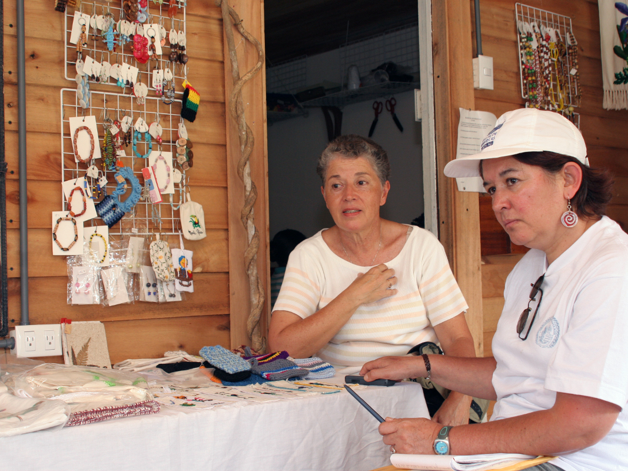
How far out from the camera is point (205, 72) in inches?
85.0

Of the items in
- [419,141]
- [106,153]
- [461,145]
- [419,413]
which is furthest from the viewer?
[419,141]

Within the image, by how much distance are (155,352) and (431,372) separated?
1027mm

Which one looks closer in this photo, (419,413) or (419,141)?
(419,413)

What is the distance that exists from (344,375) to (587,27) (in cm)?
261

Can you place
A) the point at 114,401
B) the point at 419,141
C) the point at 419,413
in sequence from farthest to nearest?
the point at 419,141
the point at 419,413
the point at 114,401

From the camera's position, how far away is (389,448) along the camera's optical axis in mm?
1413

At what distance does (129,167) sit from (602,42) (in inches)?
100

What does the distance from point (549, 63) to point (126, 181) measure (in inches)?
85.9

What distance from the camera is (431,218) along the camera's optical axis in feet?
8.78

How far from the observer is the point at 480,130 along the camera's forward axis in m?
2.66

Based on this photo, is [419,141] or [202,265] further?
[419,141]

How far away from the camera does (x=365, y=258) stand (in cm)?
194

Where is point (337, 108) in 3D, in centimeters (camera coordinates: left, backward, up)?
(-18, -453, 100)

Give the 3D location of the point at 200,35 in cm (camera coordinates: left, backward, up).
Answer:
(43, -215, 75)

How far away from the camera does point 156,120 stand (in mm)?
2040

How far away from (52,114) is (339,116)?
2.90m

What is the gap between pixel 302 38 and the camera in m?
4.23

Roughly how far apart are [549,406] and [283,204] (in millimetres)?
3813

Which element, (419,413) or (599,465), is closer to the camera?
(599,465)

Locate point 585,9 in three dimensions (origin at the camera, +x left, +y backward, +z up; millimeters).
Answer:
(-1485, -3180, 1237)

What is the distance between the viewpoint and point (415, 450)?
3.74 ft

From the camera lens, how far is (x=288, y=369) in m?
1.46
